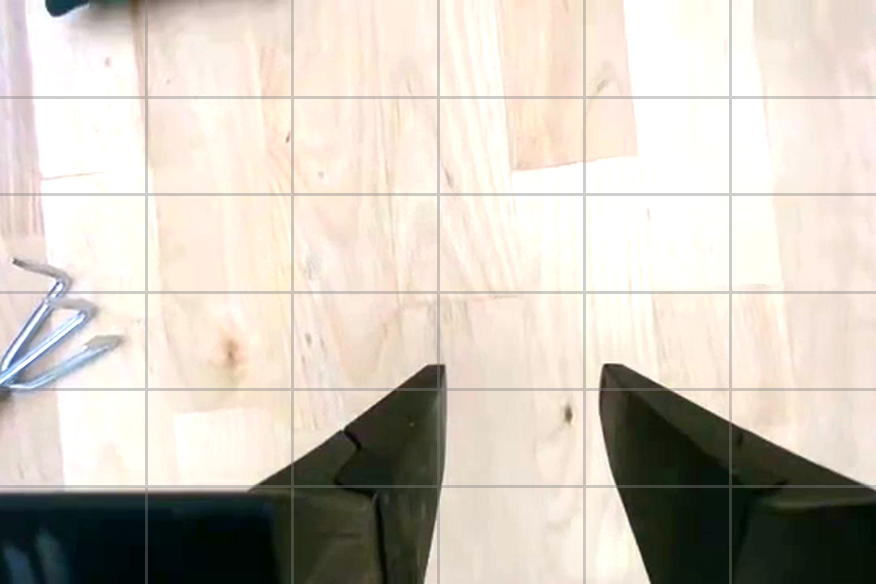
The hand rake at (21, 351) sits 8 inches from the gripper's fingertips.
